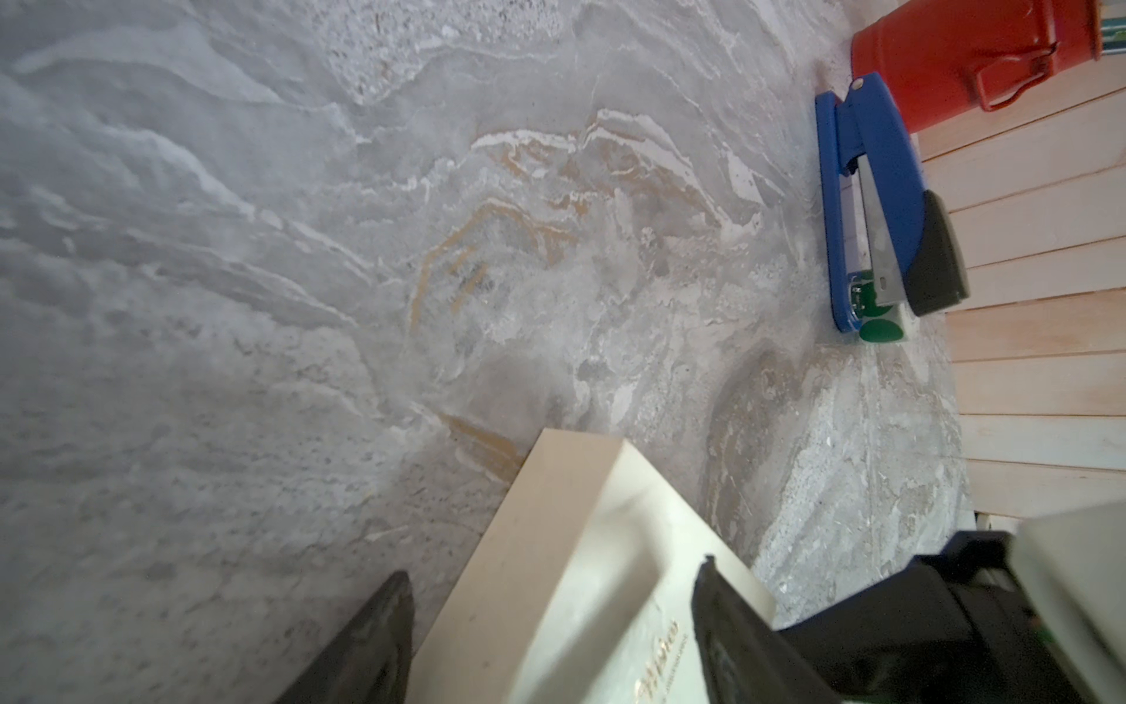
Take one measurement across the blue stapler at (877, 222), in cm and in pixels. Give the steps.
Real size ~ 14.1 cm
Edge pixels: (837, 96), (903, 304)
Size in the image = sqrt((903 - 837)**2 + (304 - 96)**2) = 218 px
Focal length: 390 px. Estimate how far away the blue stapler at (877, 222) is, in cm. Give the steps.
Distance = focal length * real size / size in the image = 390 * 14.1 / 218 = 25.2 cm
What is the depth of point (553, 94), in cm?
13.6
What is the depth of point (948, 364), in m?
0.46
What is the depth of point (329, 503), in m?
0.09
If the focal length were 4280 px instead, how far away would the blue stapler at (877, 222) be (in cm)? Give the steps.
Distance = focal length * real size / size in the image = 4280 * 14.1 / 218 = 276.8 cm
